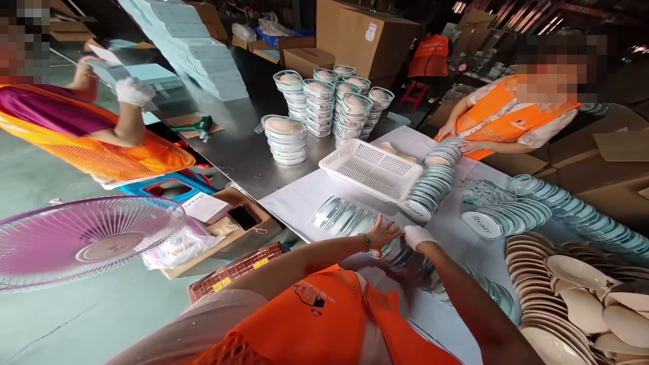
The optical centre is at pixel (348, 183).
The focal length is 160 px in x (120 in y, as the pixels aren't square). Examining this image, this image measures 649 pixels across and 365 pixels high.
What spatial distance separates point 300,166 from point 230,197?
1.625 ft

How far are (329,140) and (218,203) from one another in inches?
30.63

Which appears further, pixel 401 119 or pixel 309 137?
pixel 401 119

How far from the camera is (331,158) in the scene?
0.744 meters

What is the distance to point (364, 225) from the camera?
20.89 inches

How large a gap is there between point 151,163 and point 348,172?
1.125 meters

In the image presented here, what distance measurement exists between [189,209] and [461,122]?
5.440 ft

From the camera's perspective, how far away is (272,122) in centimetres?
62.0

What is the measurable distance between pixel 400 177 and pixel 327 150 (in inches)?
21.78

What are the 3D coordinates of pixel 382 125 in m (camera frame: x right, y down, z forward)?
(0.256, -0.587, 1.230)

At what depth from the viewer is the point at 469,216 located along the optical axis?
2.410 ft

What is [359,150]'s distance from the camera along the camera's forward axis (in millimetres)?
847

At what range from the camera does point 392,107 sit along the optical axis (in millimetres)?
2867

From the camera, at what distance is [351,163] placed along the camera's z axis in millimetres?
863

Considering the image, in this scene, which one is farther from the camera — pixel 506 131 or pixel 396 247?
pixel 506 131

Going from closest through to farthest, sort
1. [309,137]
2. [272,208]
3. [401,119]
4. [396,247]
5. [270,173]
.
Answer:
[396,247]
[272,208]
[270,173]
[309,137]
[401,119]

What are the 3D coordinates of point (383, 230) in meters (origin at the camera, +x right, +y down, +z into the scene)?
(0.107, 0.191, 0.494)

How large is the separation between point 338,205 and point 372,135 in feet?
2.706

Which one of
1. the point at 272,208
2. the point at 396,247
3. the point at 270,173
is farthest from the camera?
the point at 270,173

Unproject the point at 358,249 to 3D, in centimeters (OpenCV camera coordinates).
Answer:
(2.3, 20.6, 38.3)

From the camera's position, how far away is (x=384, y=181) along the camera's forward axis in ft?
2.660

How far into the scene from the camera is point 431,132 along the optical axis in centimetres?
242.2
